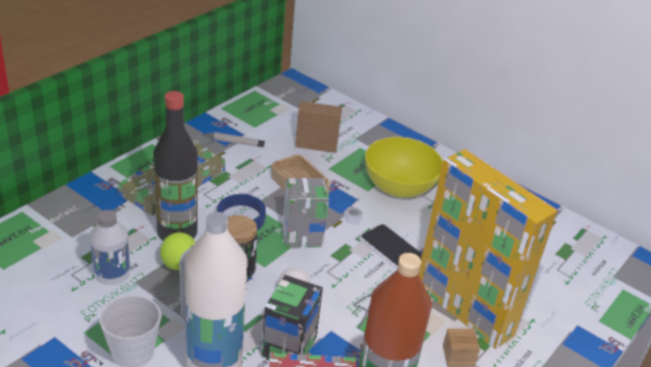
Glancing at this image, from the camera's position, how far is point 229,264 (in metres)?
1.191

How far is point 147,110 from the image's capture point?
184.5 cm

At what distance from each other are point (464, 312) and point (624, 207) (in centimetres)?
46.6

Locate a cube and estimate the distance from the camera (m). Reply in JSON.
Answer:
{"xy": [460, 347], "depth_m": 1.375}

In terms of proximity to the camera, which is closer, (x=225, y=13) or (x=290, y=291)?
(x=290, y=291)

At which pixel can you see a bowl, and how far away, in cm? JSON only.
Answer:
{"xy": [402, 165], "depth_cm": 182.1}

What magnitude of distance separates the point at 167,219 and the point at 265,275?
0.206 m

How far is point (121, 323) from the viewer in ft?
4.484

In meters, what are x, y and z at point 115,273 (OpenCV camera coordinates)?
(-0.362, 0.155, 1.471)

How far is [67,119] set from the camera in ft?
5.495

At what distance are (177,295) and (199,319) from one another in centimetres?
25.0

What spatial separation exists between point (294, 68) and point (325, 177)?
1.624 ft

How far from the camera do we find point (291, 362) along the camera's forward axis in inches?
50.78

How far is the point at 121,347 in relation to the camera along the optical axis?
1.302 meters

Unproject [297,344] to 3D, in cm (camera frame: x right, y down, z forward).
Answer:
(-4.4, 25.5, 133.4)

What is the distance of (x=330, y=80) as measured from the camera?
207.5cm

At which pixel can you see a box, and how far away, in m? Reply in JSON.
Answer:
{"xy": [483, 247], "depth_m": 1.373}

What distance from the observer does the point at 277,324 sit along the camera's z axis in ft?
4.351
